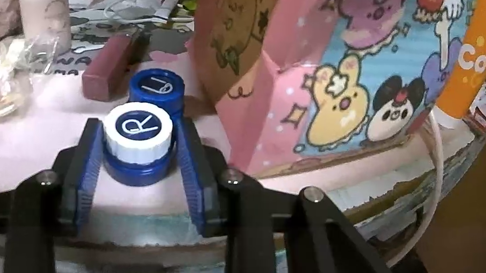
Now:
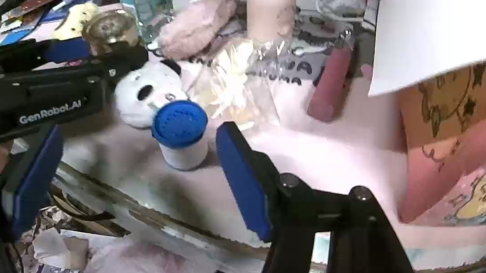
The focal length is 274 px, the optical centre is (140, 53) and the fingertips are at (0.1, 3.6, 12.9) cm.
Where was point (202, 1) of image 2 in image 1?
out of view
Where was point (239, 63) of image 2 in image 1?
[8, 58]
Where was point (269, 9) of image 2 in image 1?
[37, 3]
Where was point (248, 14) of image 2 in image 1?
[22, 17]
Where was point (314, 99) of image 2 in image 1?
[85, 78]
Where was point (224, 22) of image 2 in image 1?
[5, 31]
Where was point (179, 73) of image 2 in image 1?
out of view
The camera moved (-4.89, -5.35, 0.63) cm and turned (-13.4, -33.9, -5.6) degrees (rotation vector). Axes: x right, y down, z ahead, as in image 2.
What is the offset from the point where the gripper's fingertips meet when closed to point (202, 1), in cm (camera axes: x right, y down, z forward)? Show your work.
In image 1: out of view, so can't triangulate
Depth by eye ≈ 22.6 cm
Right of the camera ≈ 5.2 cm
Down from the camera ≈ -4.5 cm
Offset = (right, down, depth) - fingertips = (5.2, -4.5, 22.6) - (0.1, 3.6, 12.9) = (5.1, -8.1, 9.7) cm
Between the fingers? no
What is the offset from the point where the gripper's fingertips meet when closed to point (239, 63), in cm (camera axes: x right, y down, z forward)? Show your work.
In image 1: (8, 58)
Lens distortion: large, but it has little effect on this depth
With the camera's turn undone = (8, 58) rotated by (13.4, 33.9, 5.6) degrees = (182, -11)
Parallax in y = -11 - 63 = -74 px
Pixels from centre = -11 - 53 = -64 px
Depth = (focal length · move down - pixels from centre · move ahead) / parallax = (274 · (-5.35) - (-64) · 0.63) / (-74) = (-1465.9 - (-40.32)) / (-74) = -1425.58 / (-74) = 19.3 cm
Right of the camera ≈ 7.3 cm
Down from the camera ≈ 0.7 cm
Offset = (right, down, depth) - fingertips = (7.3, 0.7, 19.3) - (0.1, 3.6, 12.9) = (7.2, -2.9, 6.4) cm
Between the fingers? no
